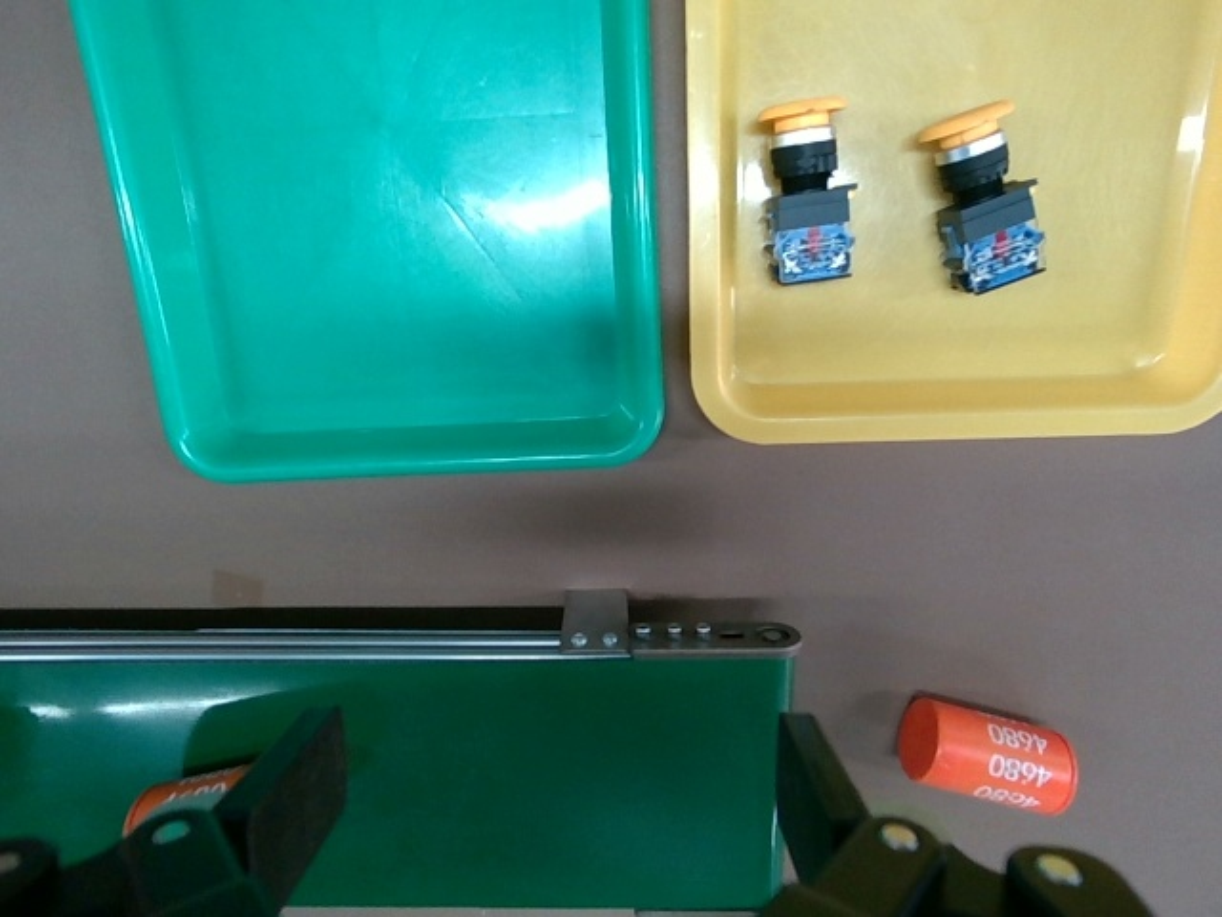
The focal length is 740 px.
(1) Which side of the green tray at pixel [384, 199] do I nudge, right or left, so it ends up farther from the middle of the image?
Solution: Right
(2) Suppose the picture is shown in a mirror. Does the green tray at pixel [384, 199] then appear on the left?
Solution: No
